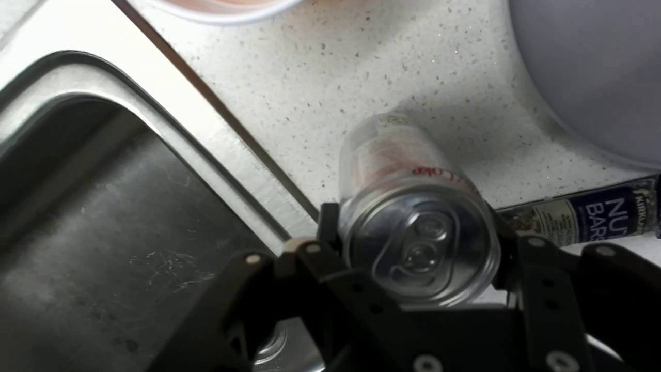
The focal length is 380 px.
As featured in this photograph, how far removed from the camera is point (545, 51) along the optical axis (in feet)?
0.74

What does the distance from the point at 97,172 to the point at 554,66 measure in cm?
41.8

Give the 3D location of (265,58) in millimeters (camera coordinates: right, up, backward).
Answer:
(-43, 77, -237)

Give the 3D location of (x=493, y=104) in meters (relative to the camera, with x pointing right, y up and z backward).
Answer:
(0.104, 0.050, -0.244)

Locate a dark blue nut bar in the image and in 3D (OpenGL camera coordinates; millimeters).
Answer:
[588, 214], at (170, -22, -252)

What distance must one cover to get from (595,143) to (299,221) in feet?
0.66

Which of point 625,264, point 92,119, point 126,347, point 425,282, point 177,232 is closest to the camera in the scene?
point 625,264

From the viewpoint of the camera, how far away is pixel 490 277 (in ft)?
0.46

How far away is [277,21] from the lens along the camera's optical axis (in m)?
0.23

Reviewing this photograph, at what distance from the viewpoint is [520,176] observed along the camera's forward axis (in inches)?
10.32

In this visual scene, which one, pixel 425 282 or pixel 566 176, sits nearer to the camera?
pixel 425 282

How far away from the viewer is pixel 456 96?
0.798ft

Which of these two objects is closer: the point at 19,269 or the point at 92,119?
the point at 92,119

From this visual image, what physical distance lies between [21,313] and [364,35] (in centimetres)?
53.3

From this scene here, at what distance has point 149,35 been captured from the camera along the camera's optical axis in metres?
0.23

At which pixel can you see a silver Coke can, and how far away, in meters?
[413,207], 0.135 meters

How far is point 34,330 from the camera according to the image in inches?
18.74

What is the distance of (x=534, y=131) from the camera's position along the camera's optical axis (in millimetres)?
250

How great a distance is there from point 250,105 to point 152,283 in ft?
1.04
